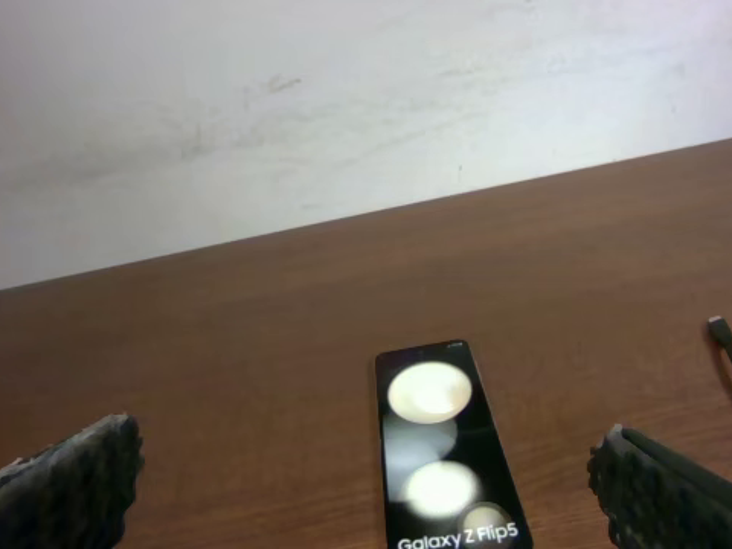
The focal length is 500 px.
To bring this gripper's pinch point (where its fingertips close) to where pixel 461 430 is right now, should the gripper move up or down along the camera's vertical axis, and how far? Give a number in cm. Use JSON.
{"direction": "down", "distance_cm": 6.2}

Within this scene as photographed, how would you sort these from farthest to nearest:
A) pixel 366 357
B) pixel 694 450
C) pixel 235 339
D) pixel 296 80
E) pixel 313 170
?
1. pixel 313 170
2. pixel 296 80
3. pixel 235 339
4. pixel 366 357
5. pixel 694 450

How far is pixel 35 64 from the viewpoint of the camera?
525 millimetres

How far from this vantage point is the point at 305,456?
0.316 metres

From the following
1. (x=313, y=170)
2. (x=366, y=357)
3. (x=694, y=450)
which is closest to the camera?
(x=694, y=450)

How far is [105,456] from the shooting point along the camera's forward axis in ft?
0.281

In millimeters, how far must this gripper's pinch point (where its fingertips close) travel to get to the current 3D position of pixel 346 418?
251

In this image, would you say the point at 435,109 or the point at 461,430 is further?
the point at 435,109

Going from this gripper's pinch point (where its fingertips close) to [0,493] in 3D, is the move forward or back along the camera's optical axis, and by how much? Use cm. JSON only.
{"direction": "back", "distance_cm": 3.0}

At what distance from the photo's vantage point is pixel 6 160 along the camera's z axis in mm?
572

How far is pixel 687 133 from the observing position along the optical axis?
599 millimetres

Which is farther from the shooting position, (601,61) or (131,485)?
(601,61)

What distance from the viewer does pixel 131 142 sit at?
0.570 metres

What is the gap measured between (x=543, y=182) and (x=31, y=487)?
61.1 cm

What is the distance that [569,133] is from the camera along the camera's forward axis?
1.944ft

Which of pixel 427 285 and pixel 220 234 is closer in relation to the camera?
pixel 427 285

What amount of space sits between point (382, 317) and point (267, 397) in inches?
4.65

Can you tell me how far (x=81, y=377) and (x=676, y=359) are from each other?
0.477m

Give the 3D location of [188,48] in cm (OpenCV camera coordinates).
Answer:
(-18.8, -24.0, 52.6)

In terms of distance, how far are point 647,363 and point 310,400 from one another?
0.762 ft

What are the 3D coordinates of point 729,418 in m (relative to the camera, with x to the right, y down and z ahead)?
(0.208, 0.082, 0.275)

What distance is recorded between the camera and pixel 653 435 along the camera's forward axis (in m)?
0.275

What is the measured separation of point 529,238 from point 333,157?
249 millimetres

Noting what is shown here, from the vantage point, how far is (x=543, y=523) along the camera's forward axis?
24.7 centimetres

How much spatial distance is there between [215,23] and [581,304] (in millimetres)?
452

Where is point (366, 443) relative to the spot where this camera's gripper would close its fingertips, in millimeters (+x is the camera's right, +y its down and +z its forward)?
(-1, 74, 221)

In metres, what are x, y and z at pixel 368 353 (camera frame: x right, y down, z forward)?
(0.002, 0.062, 0.393)
